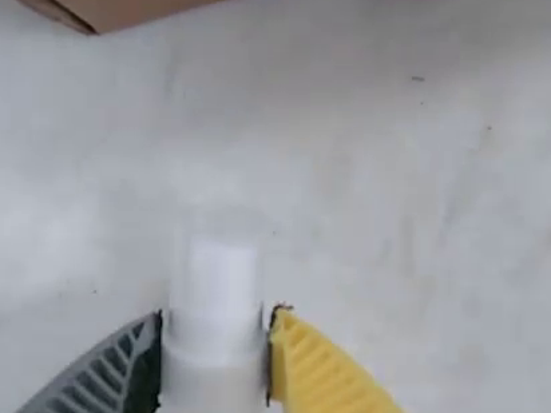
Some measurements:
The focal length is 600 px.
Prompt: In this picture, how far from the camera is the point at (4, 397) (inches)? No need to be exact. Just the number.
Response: 7

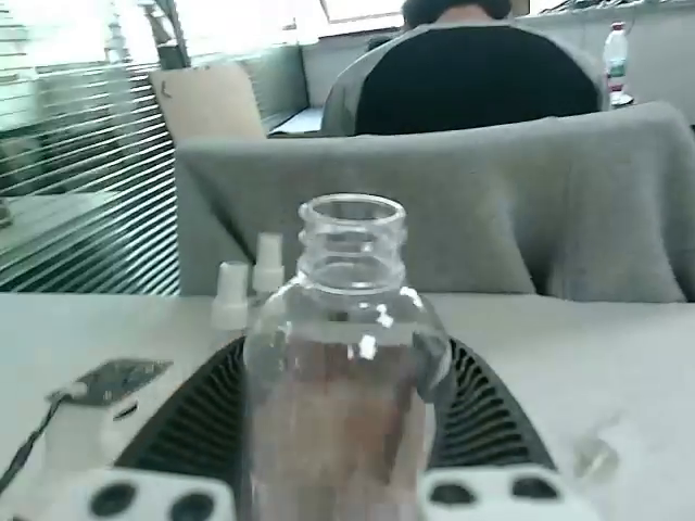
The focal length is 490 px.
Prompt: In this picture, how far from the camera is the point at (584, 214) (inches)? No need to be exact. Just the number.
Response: 18

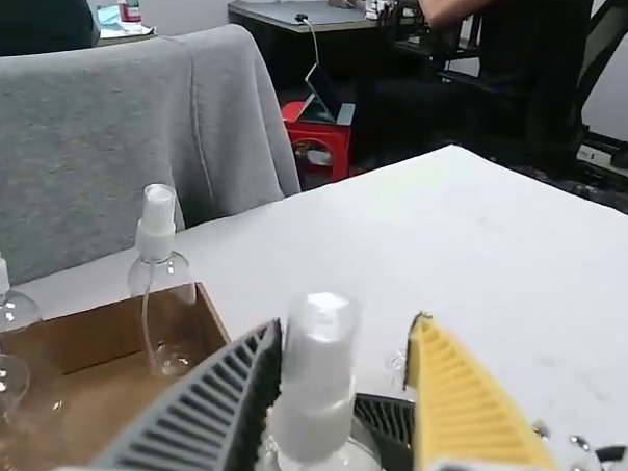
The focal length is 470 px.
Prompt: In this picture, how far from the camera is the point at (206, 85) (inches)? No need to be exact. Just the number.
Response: 21

